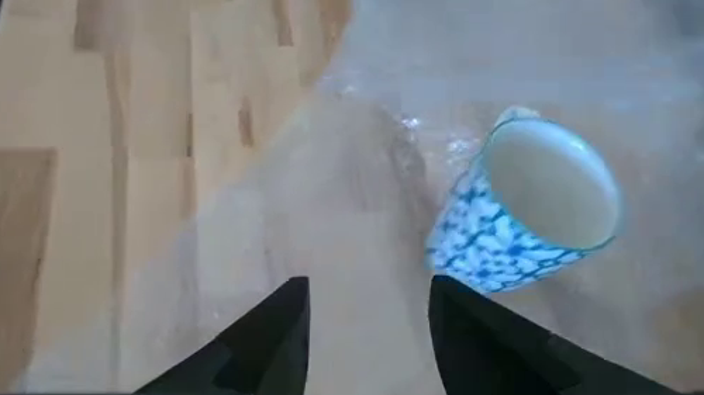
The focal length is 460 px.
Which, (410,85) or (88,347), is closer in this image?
(88,347)

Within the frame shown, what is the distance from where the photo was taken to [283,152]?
34.8 cm

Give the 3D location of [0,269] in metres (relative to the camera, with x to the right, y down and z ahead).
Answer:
(-0.204, 0.041, 0.252)

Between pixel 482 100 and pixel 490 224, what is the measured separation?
0.223 metres

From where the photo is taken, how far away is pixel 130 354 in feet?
0.808

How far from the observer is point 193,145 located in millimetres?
331

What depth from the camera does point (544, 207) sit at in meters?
0.254

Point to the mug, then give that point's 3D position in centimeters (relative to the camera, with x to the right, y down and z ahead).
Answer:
(524, 212), at (9.3, 0.9, 25.1)

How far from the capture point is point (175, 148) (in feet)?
1.068

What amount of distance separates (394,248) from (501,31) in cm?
30.9

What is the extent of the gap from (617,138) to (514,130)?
25.4 centimetres

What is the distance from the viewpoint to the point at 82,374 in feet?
0.769

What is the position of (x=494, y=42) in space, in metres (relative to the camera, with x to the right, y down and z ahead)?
(0.149, -0.162, 0.493)

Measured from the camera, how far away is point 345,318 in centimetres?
29.1

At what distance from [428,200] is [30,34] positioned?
33.5 centimetres

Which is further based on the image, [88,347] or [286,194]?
[286,194]

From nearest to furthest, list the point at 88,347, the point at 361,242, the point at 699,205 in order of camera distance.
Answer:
the point at 88,347
the point at 361,242
the point at 699,205

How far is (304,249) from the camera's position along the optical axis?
30.9 cm
